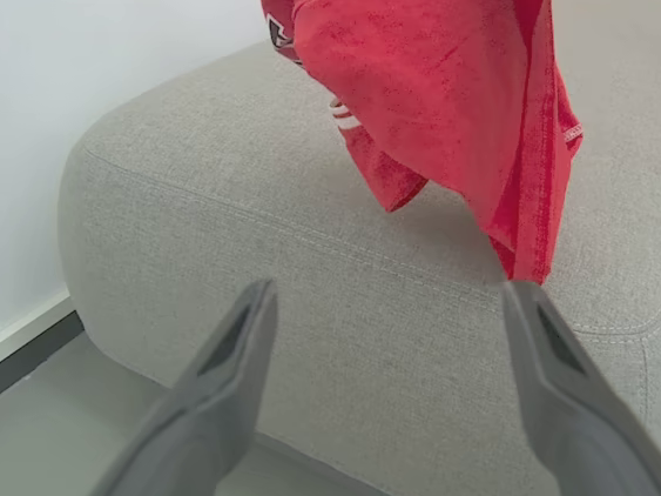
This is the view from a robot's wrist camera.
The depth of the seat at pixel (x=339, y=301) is 16.1 in.
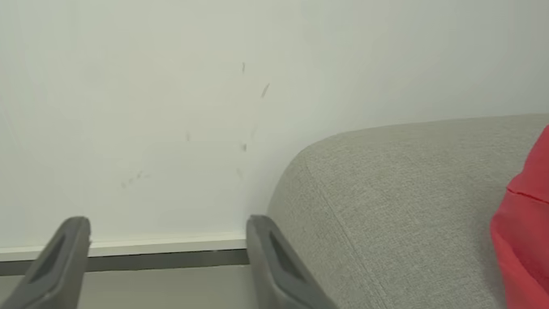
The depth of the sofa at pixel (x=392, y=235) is 13.3 in.
